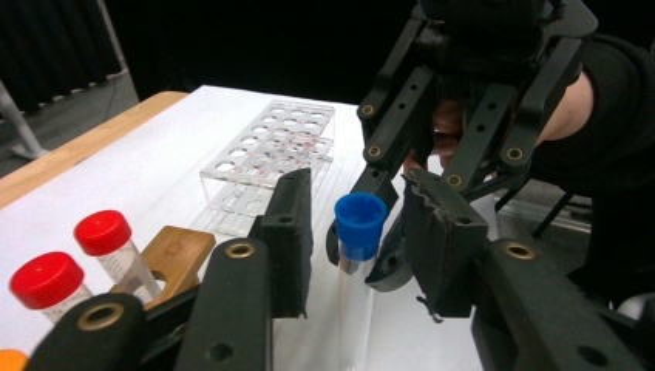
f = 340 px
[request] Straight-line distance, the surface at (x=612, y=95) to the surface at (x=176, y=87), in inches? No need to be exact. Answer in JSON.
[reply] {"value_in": 61}
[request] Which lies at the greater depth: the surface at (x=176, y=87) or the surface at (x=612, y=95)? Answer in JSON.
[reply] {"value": "surface at (x=176, y=87)"}
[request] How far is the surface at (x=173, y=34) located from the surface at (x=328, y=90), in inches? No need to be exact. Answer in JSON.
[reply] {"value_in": 28}
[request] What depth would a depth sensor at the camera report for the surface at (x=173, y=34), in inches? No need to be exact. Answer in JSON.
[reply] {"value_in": 51}
